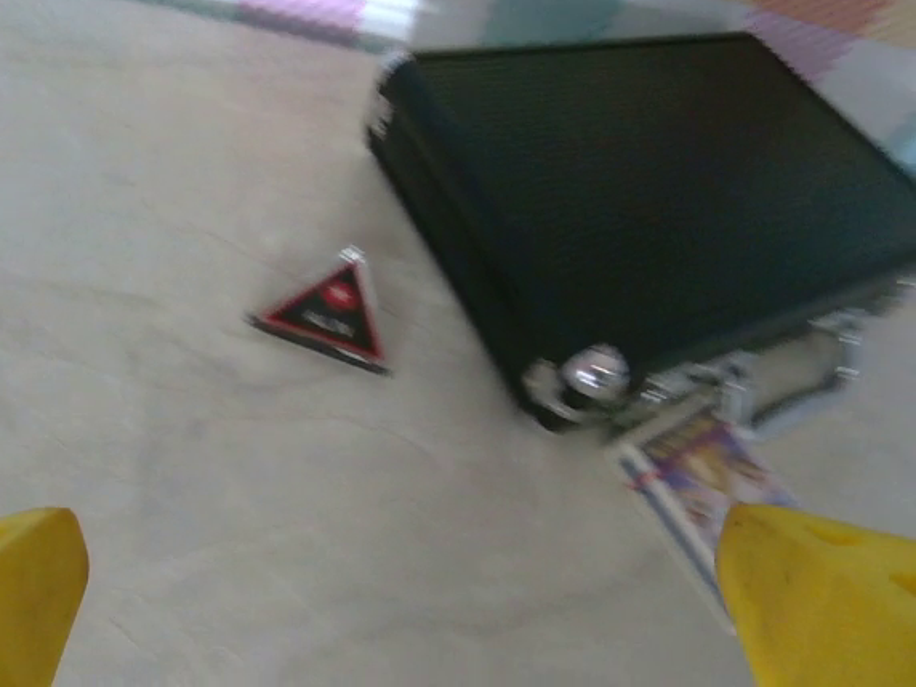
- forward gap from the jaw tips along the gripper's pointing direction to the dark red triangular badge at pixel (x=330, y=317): 19.1 centimetres
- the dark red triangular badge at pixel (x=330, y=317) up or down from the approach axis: down
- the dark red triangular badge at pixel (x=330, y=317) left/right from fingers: 3.0 centimetres left
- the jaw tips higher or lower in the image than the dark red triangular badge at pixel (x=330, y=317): lower
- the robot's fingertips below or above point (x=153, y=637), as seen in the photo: above
